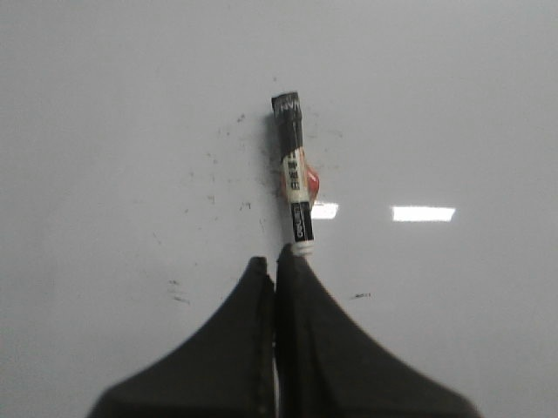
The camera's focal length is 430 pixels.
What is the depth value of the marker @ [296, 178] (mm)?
It's roughly 306 mm from the lens.
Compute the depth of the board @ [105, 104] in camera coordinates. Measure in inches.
It's 12.8 in away.
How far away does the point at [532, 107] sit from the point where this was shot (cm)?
It's roughly 33.5 cm from the lens.
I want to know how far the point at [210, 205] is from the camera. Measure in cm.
Close to 32.7 cm.
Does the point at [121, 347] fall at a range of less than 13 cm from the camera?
no
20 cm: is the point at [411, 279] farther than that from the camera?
yes
